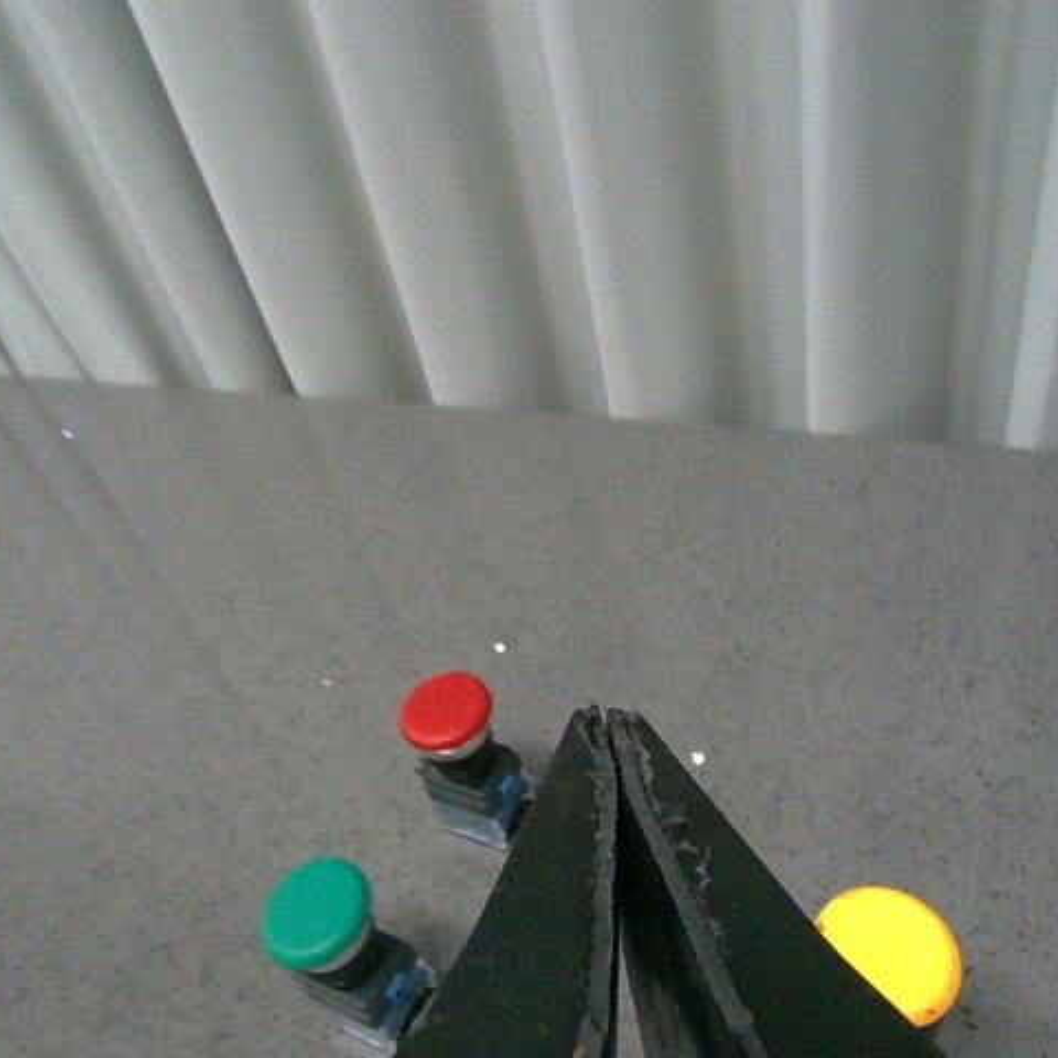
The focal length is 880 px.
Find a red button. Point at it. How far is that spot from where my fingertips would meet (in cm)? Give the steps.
Where the fingertips would meet: at (573, 736), depth ≈ 10.0 cm
Red button: at (446, 710), depth ≈ 33.6 cm
Forward = object depth - fingertip depth = 33.6 - 10.0 = 23.6 cm
Right of the fingertips ≈ -3.0 cm
Down from the fingertips ≈ 4.3 cm
Total distance = sqrt(forward^2 + right^2 + down^2) = sqrt(23.6^2 + (-3.0)^2 + 4.3^2) = 24.2 cm
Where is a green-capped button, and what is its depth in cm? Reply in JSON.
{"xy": [318, 909], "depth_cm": 27.8}
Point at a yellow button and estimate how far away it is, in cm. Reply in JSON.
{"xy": [887, 931], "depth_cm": 23.9}
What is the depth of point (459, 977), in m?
0.062
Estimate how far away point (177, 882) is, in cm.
39.5
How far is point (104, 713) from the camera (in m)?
0.495
